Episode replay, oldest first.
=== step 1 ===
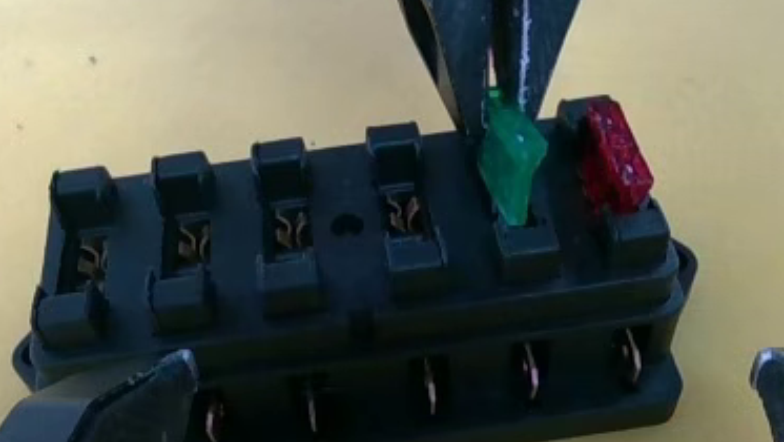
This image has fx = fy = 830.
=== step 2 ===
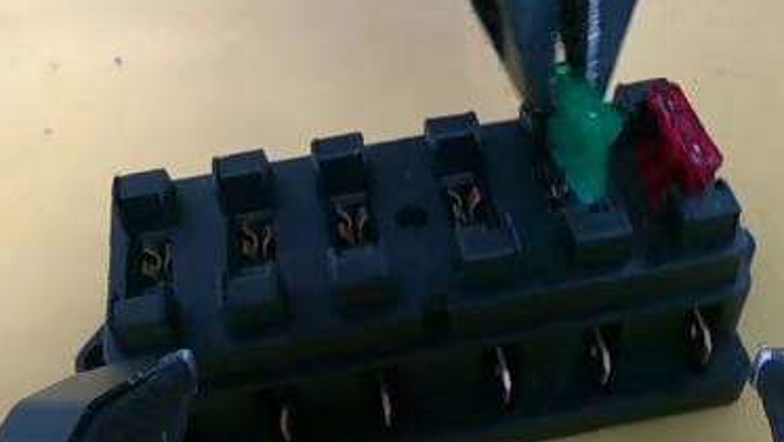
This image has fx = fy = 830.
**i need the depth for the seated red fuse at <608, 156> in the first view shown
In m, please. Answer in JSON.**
{"value_m": 0.11}

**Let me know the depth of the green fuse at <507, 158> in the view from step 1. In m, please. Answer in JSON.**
{"value_m": 0.11}

